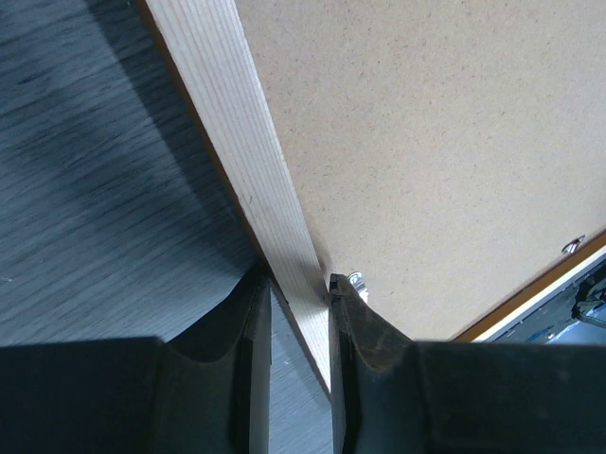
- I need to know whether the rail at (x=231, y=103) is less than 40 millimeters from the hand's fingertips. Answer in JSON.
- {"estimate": false}
